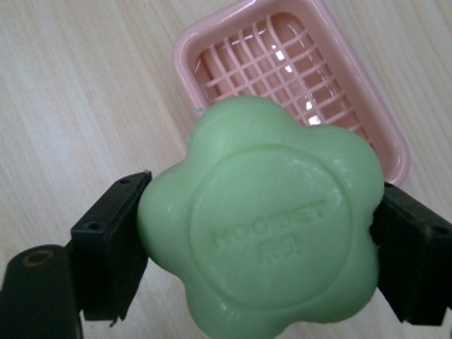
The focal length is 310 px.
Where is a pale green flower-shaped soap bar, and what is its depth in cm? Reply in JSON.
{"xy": [254, 215], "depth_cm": 6.9}
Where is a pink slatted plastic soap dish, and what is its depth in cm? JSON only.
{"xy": [267, 50], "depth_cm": 17.1}
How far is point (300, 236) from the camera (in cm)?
6.9
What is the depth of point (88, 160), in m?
0.18
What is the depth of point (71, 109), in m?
0.18
